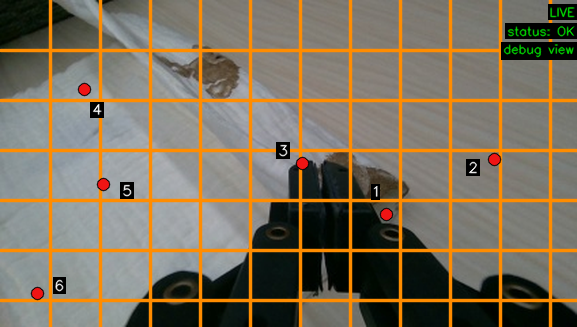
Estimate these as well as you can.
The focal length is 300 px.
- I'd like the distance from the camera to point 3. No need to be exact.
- ~11 cm.
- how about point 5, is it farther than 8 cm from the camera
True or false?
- True.
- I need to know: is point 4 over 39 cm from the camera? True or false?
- False.
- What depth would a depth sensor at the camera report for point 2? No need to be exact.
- ~18 cm.
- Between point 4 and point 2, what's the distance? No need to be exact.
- ~32 cm.
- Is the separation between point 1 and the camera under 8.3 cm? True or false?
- False.
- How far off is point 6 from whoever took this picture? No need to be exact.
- ~15 cm.
